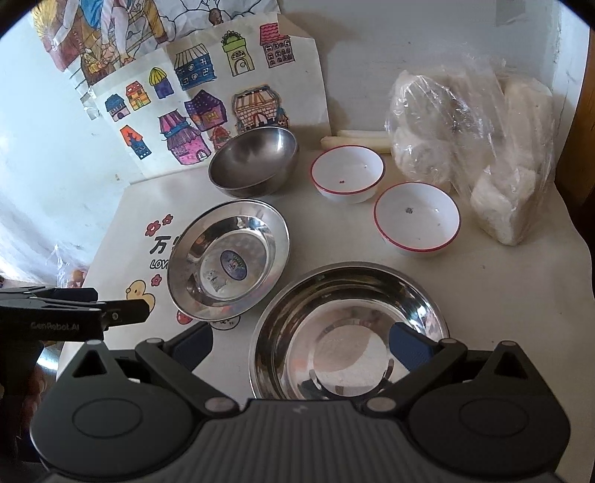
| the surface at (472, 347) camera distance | 20.7 cm |
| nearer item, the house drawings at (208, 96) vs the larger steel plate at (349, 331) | the larger steel plate |
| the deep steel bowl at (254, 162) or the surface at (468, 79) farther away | the deep steel bowl at (254, 162) |
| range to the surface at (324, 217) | 32.7 cm |
